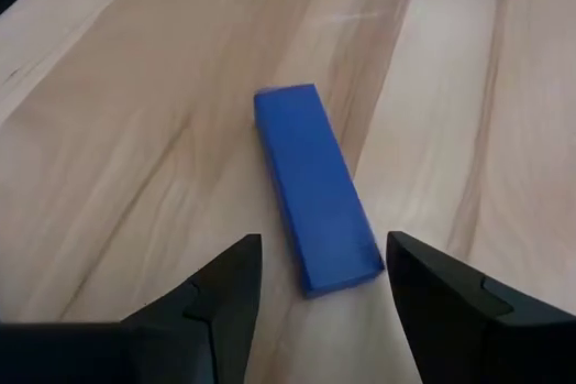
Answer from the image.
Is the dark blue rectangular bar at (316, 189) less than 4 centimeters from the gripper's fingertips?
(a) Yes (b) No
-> (a)
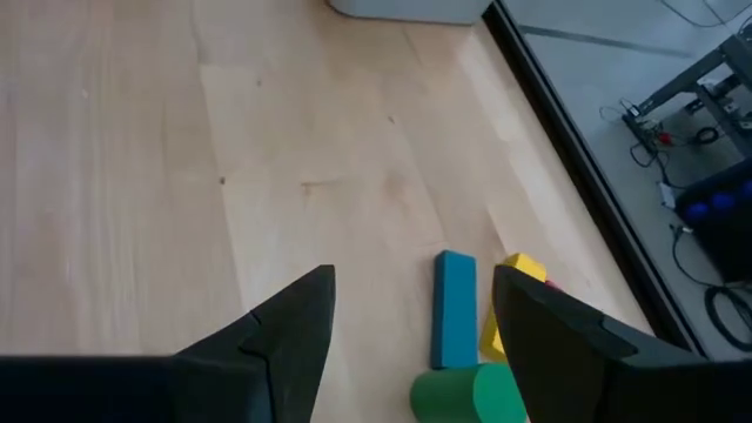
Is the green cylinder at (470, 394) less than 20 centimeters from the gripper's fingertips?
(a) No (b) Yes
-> (b)
